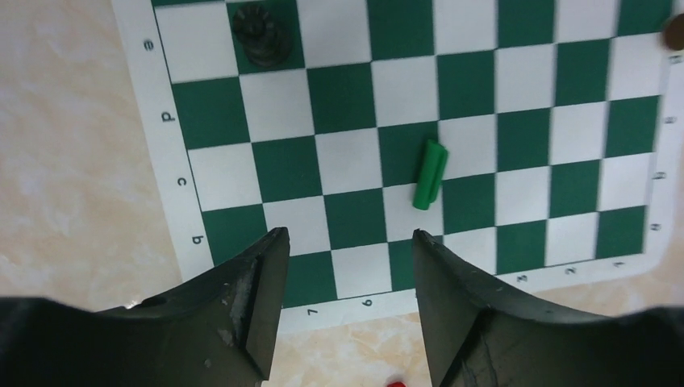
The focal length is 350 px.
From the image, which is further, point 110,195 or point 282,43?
point 110,195

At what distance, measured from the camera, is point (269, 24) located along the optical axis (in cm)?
14.9

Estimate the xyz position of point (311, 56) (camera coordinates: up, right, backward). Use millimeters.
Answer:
(76, -20, -192)

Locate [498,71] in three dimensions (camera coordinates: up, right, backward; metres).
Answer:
(0.072, 0.089, -0.204)

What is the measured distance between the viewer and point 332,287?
0.230 meters

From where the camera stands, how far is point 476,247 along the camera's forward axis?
0.234 meters

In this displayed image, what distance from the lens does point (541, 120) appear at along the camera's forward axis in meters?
0.215

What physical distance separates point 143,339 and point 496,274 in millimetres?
234

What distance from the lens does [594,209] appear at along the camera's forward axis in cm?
23.6

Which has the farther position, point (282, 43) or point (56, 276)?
point (56, 276)

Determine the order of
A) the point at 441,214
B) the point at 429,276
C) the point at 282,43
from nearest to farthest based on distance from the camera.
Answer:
the point at 429,276
the point at 282,43
the point at 441,214

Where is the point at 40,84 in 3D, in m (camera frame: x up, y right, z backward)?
(0.058, -0.163, -0.182)

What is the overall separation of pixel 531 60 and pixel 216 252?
223 mm

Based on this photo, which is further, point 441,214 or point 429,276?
point 441,214

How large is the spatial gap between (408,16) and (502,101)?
0.248 feet

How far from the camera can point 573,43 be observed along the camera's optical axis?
205mm

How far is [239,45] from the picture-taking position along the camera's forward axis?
18.7cm

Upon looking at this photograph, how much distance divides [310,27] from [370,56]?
0.037 m

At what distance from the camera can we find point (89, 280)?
0.698ft

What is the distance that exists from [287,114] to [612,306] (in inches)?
10.90

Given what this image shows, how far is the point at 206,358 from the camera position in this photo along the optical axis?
7.2 cm

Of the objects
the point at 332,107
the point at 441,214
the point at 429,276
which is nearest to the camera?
the point at 429,276

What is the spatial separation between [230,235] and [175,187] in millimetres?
43
